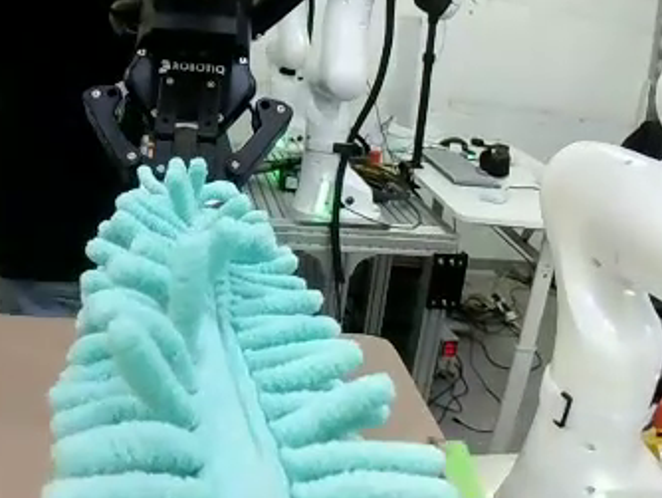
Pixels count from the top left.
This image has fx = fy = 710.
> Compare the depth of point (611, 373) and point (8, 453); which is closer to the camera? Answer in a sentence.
Point (8, 453) is closer.
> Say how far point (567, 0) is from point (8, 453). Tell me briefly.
Looks like 3294 mm.
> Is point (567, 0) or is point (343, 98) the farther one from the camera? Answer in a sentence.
Point (567, 0), it's more distant.
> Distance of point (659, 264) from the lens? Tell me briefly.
Depth: 546 mm.
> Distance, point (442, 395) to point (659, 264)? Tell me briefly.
roughly 1893 mm
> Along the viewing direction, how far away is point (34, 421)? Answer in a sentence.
I'd say 534 mm.
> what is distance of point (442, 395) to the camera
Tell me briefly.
Maybe 2373 mm.
